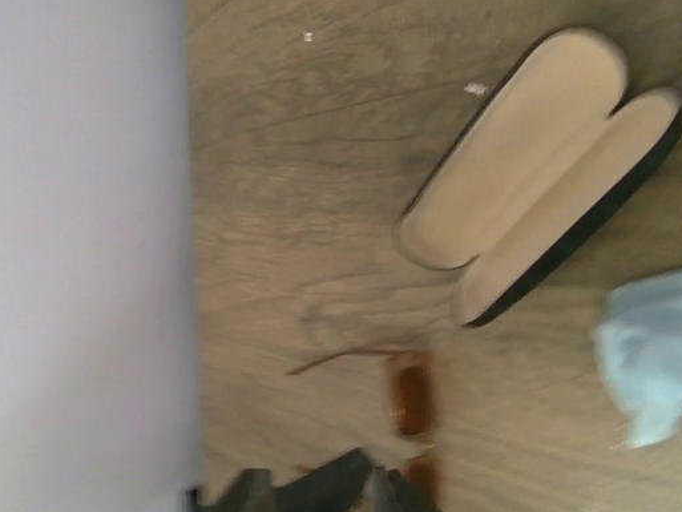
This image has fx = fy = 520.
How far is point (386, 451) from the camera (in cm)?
44.4
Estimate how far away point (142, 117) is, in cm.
64.5
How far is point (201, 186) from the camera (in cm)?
61.4
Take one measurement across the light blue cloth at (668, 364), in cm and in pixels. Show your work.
True size ≈ 8.8 cm
Edges: (668, 274), (668, 438)
Size in pixels = 438 - 274 = 164 px
